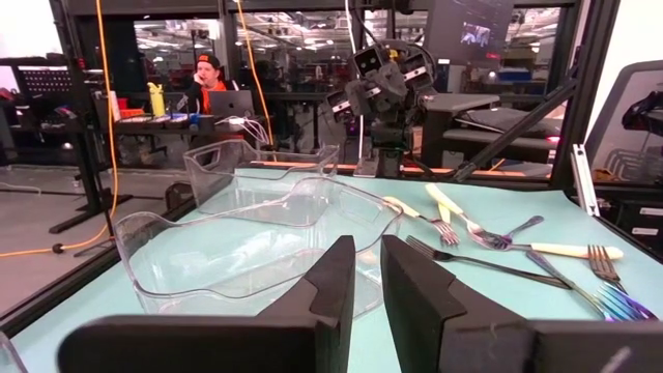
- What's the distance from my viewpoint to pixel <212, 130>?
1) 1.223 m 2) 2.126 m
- 2
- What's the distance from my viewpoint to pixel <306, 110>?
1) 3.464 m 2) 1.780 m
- 1
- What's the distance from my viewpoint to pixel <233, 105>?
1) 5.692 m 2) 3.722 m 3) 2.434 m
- 3
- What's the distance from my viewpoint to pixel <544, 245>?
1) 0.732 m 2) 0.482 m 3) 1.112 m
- 2
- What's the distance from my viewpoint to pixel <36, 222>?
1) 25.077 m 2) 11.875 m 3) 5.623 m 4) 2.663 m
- 4
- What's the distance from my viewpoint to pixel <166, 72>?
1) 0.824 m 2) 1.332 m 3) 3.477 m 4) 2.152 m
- 3
